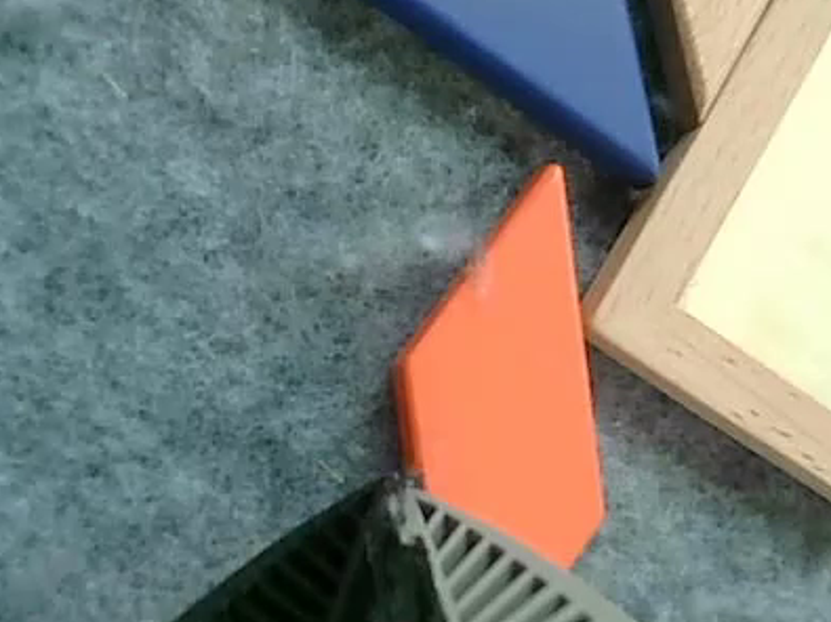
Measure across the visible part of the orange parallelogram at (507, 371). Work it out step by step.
Real size ~ 2.6 cm
Opposite edges: (394, 385), (588, 362)
Size in pixels = sqrt((588 - 394)**2 + (385 - 362)**2) = 195 px
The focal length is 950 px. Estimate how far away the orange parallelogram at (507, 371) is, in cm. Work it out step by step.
Distance = focal length * real size / size in pixels = 950 * 2.6 / 195 = 12.7 cm
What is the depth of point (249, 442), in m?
0.12
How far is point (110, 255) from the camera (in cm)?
11.8
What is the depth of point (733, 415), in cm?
12.9
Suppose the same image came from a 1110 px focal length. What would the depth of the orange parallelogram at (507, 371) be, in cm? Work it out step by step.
Distance = focal length * real size / size in pixels = 1110 * 2.6 / 195 = 14.8 cm
